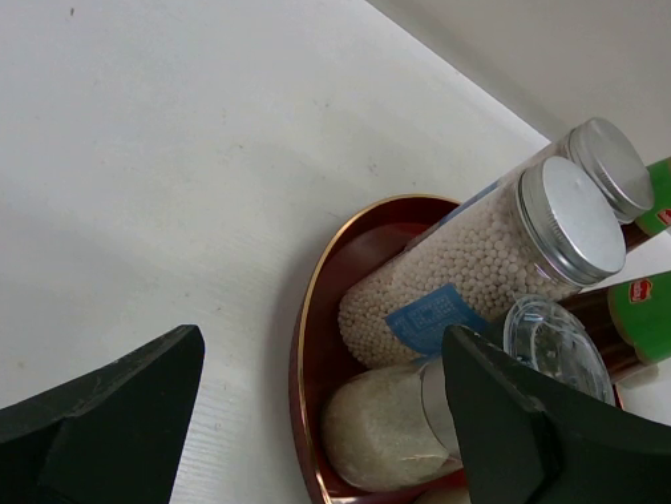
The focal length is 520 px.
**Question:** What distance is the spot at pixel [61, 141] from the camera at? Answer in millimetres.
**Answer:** 268 millimetres

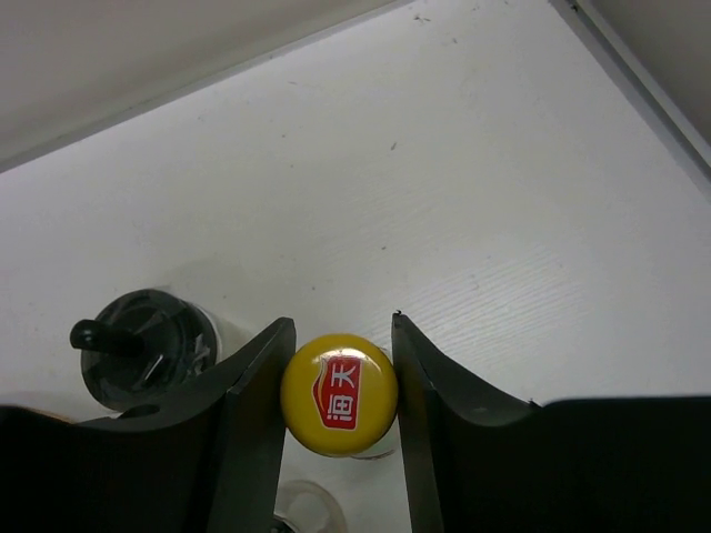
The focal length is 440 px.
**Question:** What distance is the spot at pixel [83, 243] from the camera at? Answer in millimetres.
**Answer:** 367 millimetres

